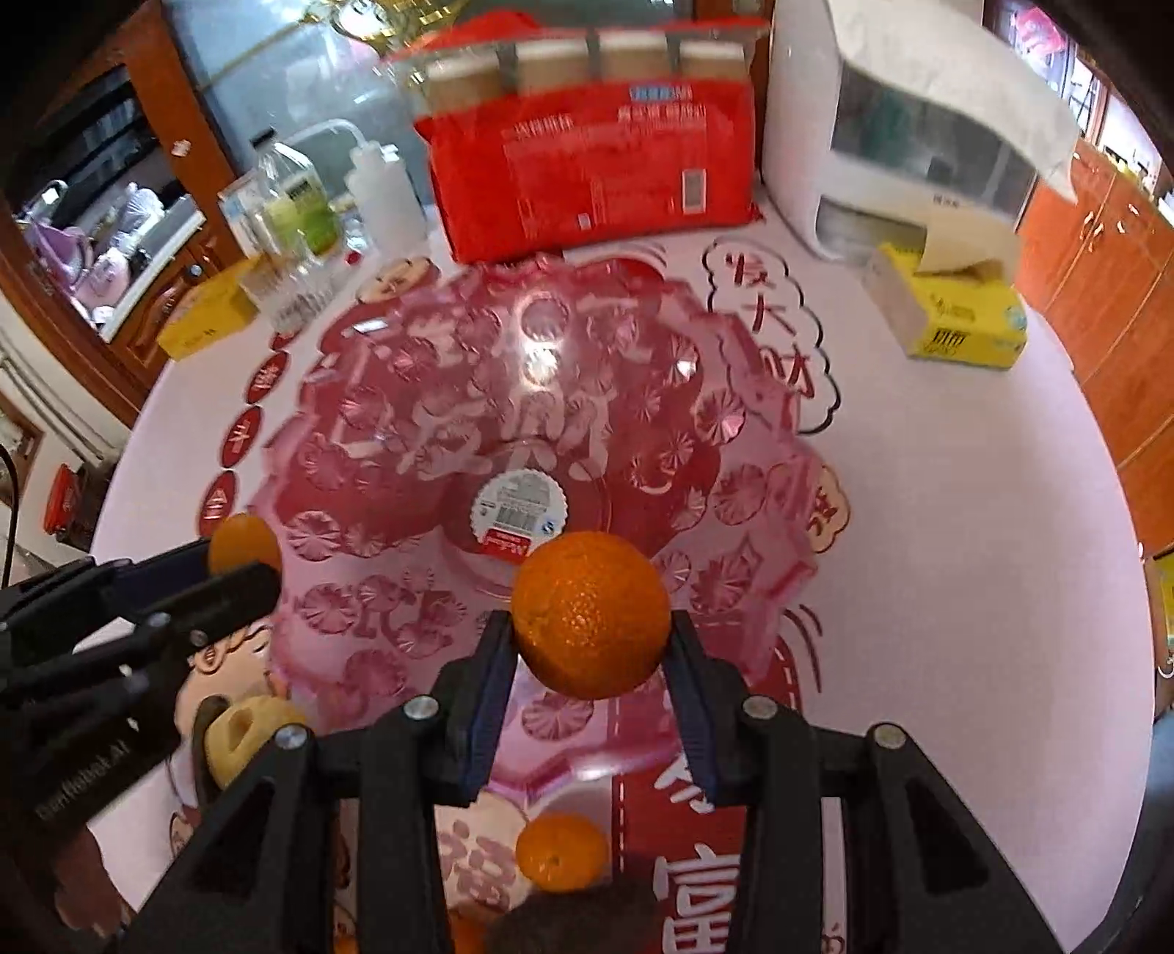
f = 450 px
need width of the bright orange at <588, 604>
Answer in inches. Side to side, the width of the bright orange at <588, 604> is about 1.5 in.
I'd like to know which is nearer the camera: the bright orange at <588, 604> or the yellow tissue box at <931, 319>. Of the bright orange at <588, 604> and the yellow tissue box at <931, 319>, the one in front from the camera's view is the bright orange.
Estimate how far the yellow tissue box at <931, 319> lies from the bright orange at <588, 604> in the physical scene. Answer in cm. Going straight from the bright orange at <588, 604> to the yellow tissue box at <931, 319> covers 32.2 cm.
